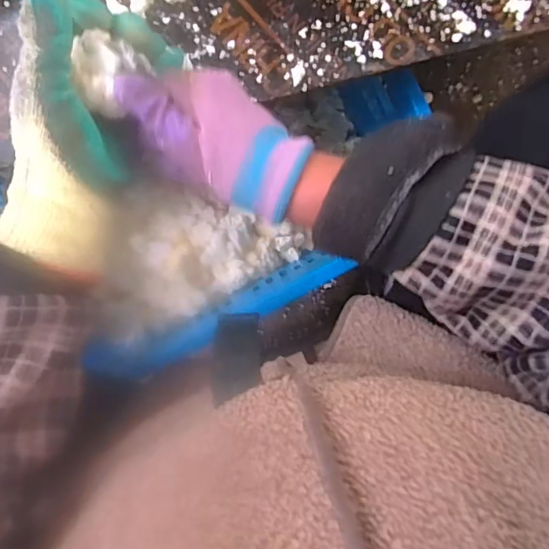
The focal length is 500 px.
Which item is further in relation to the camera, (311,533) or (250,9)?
(250,9)

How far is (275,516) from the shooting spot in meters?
0.209

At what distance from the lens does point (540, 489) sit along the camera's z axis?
20.9cm

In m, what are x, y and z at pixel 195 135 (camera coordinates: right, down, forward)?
(-0.048, -0.087, 0.292)

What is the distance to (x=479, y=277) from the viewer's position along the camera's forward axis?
0.284 metres

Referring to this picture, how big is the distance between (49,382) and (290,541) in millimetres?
184

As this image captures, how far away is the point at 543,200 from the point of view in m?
0.296

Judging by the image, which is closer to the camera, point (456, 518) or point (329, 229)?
point (456, 518)

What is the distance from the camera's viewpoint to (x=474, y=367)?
345mm

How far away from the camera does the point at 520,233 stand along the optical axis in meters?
0.284

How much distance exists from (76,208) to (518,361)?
29.3cm

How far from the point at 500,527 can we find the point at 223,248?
16.72 inches

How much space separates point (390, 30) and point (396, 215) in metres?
0.226

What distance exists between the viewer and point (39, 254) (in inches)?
11.40

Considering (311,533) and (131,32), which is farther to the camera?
(131,32)

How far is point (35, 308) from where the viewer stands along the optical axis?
279 millimetres

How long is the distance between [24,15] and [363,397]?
0.275 meters

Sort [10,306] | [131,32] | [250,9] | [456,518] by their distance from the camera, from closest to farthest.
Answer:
1. [456,518]
2. [10,306]
3. [131,32]
4. [250,9]

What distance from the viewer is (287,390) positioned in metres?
0.242

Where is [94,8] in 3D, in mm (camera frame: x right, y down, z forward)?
(-117, -175, 300)

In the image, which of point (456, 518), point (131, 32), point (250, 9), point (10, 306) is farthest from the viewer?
point (250, 9)

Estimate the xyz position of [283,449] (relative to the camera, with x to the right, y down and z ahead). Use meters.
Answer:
(0.003, 0.072, 0.222)

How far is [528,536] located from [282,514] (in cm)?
9.0
